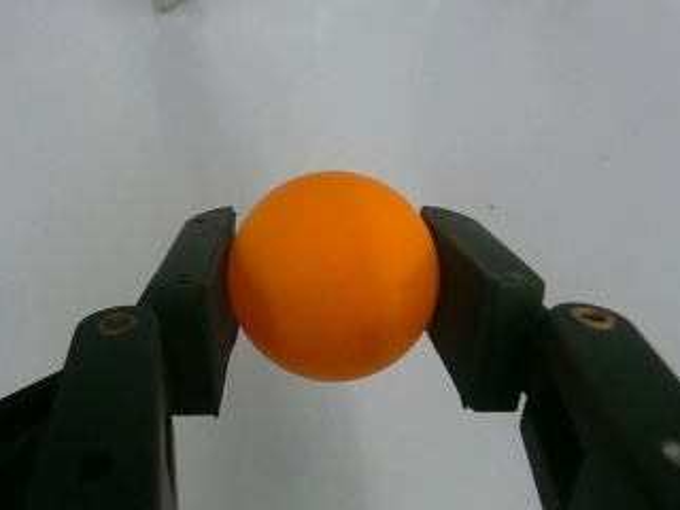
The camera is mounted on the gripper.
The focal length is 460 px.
> Estimate the smooth orange ball located at [334, 266]'s real width, not how big it looks in the image.
About 4.2cm across.
> Guess how far the smooth orange ball located at [334, 266] is from the lens.
The depth is 8.6cm.
